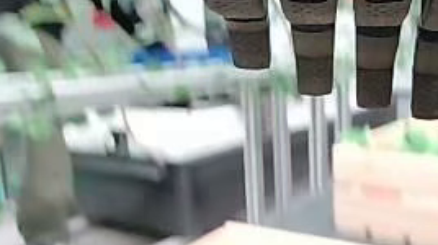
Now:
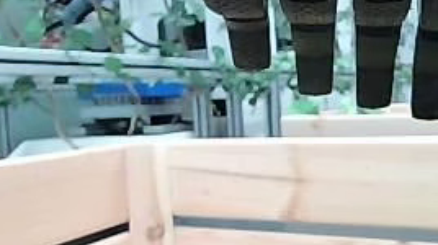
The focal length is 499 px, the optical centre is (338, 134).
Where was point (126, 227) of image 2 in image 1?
out of view
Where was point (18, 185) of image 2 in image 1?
out of view
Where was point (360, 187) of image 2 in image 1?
out of view
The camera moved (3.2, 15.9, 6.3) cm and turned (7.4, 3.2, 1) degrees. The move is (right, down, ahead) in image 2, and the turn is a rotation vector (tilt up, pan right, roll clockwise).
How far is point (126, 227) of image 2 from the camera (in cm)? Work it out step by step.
Same point in image 1: out of view, so can't triangulate
Depth by eye ≈ 40.2 cm
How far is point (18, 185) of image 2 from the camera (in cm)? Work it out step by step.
Same point in image 1: out of view, so can't triangulate
Depth by eye ≈ 31.9 cm
